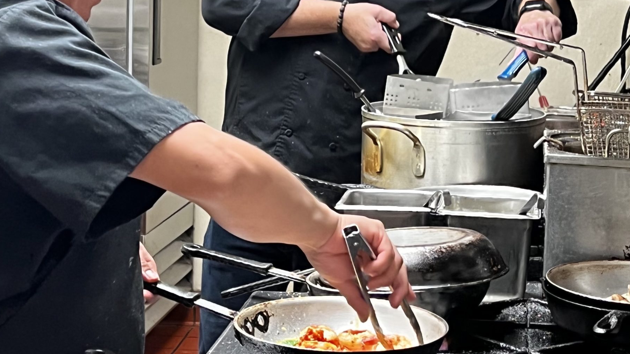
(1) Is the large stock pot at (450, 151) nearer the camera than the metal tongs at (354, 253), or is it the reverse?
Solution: The metal tongs is in front.
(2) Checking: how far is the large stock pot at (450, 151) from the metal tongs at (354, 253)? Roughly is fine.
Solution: Roughly 81 cm.
